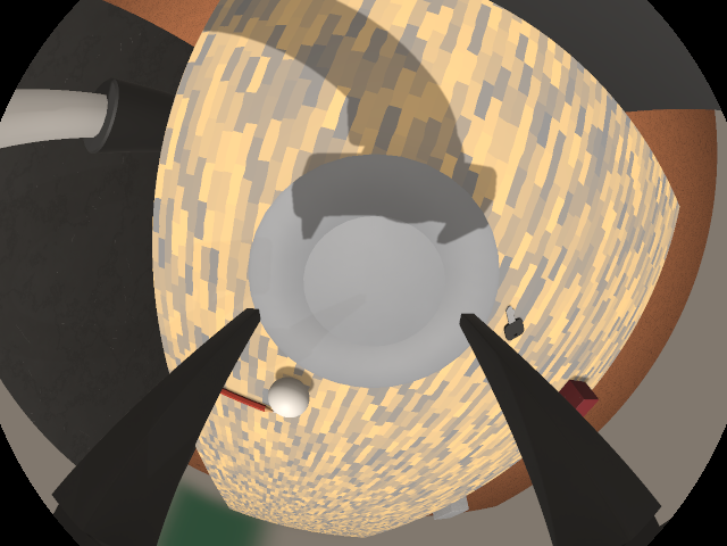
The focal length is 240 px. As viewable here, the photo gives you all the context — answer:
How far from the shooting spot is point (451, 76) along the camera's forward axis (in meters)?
0.132

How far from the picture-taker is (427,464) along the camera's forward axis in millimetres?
313

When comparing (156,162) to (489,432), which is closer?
(489,432)

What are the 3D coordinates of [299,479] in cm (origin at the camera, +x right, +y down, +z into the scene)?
(-12.7, 41.0, 35.3)

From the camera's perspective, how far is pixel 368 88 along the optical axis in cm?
13.9

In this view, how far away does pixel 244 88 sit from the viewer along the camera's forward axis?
0.137 meters

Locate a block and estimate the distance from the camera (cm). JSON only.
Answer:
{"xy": [579, 396], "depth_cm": 21.1}

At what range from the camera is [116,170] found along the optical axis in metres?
0.264

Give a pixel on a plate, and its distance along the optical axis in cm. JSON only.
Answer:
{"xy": [373, 270], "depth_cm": 18.5}

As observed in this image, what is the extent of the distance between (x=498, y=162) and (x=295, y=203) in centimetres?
15.4

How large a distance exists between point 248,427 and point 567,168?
19.37 inches

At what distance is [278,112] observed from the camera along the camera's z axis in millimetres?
146

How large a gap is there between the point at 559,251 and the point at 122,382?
0.897 meters

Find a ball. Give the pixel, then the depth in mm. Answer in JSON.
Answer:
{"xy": [289, 397], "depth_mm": 201}

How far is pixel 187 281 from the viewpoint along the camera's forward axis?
0.650ft

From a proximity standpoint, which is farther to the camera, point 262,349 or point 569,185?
point 262,349

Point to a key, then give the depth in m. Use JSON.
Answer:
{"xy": [512, 324], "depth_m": 0.203}

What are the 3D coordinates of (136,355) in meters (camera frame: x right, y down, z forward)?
(-0.623, 0.226, 0.440)

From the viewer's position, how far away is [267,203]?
172 mm

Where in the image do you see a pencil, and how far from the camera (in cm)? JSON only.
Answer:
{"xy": [245, 400], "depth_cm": 24.8}

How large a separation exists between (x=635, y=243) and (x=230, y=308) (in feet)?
1.558
